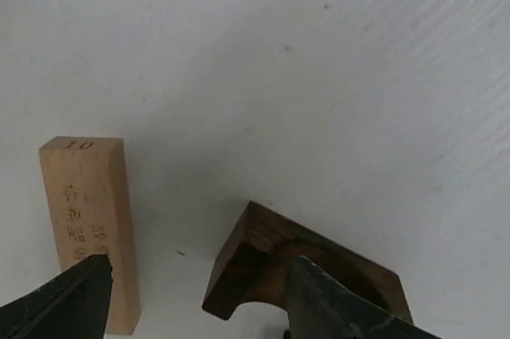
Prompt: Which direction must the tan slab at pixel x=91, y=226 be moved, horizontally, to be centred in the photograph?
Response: right

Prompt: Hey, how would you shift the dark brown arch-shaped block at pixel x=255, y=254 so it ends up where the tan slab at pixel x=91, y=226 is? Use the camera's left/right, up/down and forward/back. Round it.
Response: left: 0.05 metres / up: 0.01 metres / forward: 0.02 metres

